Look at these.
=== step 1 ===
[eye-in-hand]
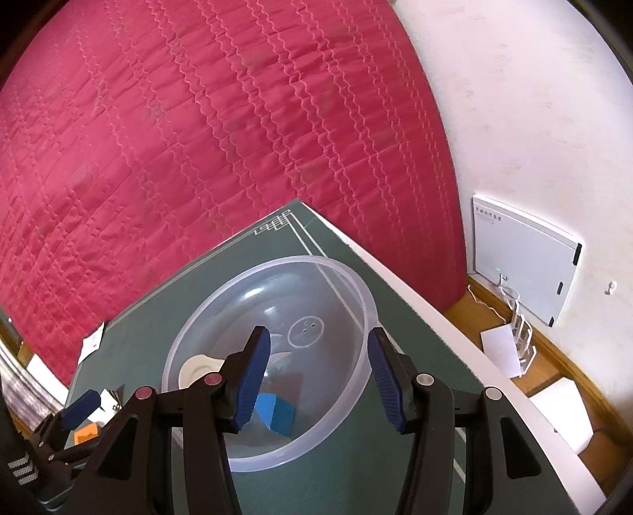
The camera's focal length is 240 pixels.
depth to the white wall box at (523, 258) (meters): 0.542
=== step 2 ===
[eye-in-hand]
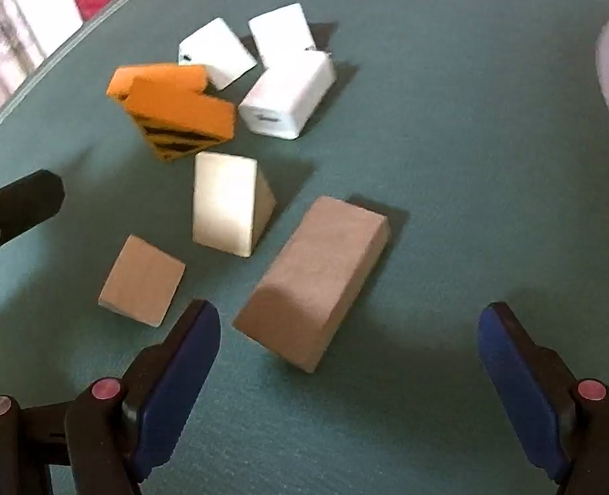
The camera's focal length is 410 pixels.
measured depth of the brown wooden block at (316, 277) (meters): 0.134
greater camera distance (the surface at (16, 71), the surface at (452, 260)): surface at (16, 71)
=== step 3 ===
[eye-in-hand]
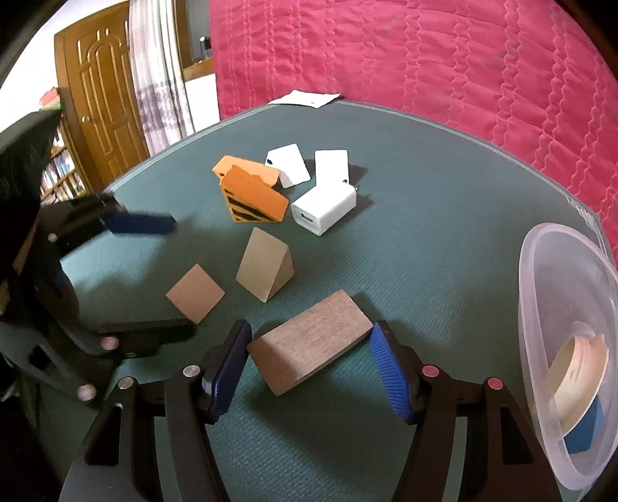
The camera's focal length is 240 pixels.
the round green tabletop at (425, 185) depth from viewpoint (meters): 0.213
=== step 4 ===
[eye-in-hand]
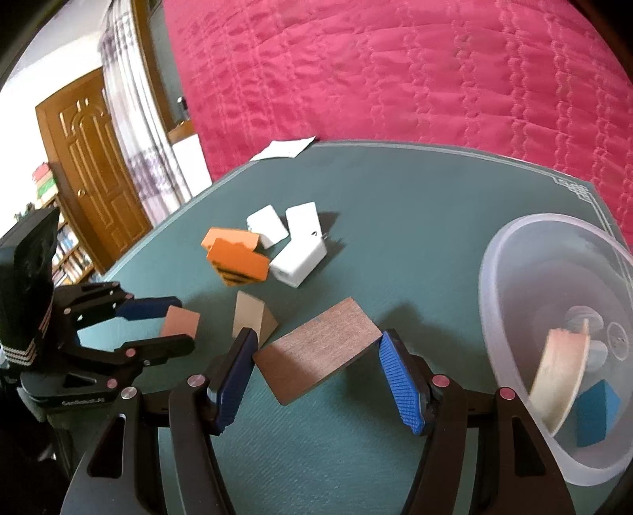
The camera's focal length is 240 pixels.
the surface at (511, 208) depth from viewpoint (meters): 0.215
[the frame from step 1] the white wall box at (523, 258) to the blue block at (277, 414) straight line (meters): 0.771
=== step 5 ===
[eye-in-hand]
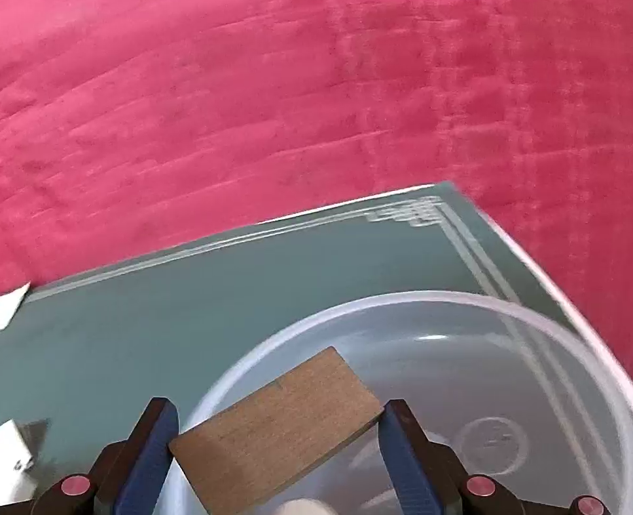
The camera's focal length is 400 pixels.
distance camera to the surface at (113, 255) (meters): 0.525
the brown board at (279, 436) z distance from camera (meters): 0.097
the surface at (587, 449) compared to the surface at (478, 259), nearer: surface at (587, 449)
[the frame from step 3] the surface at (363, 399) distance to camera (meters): 0.102
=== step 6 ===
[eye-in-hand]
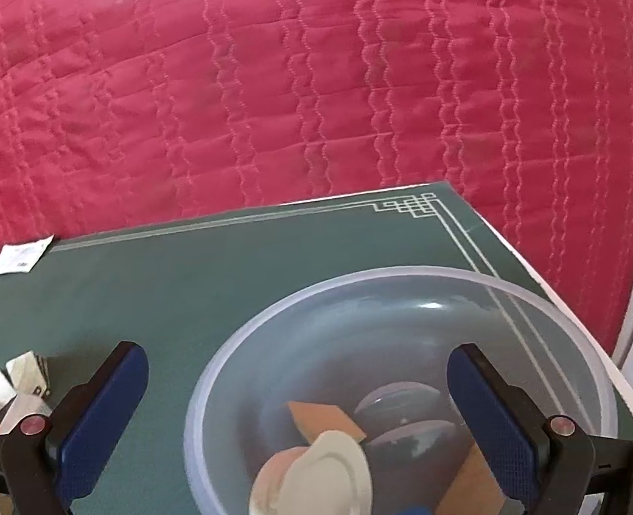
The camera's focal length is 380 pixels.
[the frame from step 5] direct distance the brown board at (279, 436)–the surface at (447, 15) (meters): 0.500
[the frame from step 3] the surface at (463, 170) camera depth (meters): 0.238
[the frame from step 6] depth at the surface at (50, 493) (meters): 0.044
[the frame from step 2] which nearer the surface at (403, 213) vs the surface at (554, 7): surface at (403, 213)
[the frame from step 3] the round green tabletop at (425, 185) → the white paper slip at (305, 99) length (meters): 0.400
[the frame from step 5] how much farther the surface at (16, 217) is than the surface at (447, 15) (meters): 0.073
